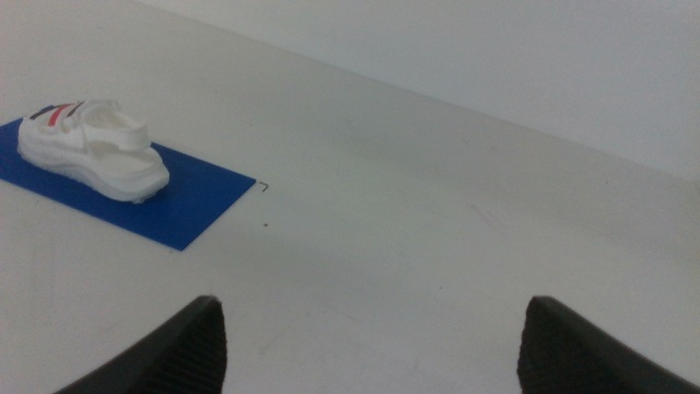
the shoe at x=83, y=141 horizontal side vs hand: left
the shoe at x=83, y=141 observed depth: 0.341 metres
